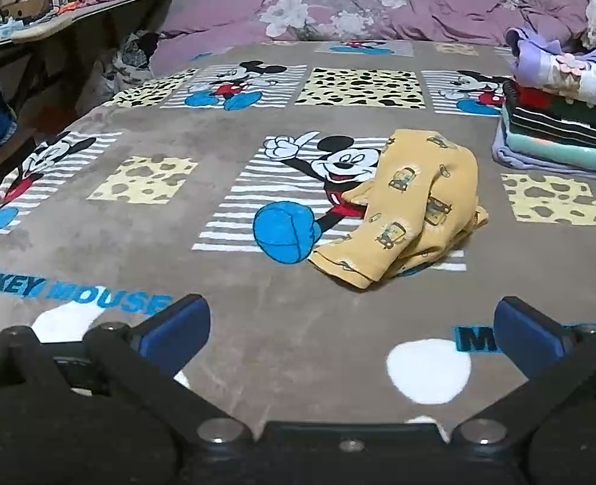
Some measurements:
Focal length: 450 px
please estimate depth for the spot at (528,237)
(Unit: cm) 47.0 cm
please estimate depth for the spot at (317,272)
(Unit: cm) 44.7 cm
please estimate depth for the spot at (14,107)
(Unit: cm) 119.9 cm
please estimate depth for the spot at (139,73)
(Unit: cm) 158.9 cm
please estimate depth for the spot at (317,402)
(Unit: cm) 32.8 cm
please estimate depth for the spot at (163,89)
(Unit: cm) 103.8 cm
